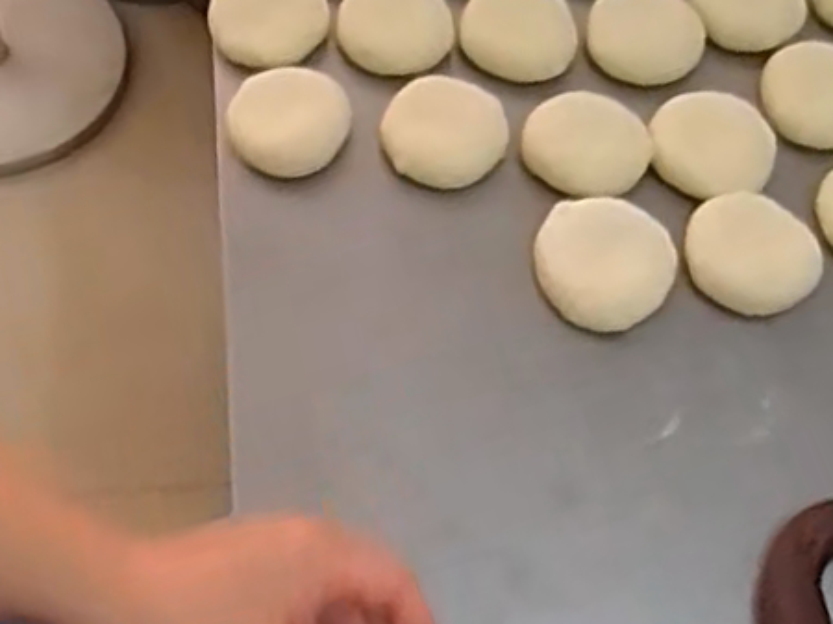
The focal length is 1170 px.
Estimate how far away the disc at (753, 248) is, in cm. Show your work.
Endpoints: (683, 256), (824, 256)
Real size ~ 7.5 cm
Size in the image = 824 - 683 = 141 px
Depth = focal length * real size / size in the image = 1170 * 7.5 / 141 = 62.2 cm
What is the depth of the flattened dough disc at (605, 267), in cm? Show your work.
Endpoints: (533, 267), (679, 267)
Real size ~ 7.7 cm
Size in the image = 679 - 533 = 146 px
Depth = focal length * real size / size in the image = 1170 * 7.7 / 146 = 61.7 cm
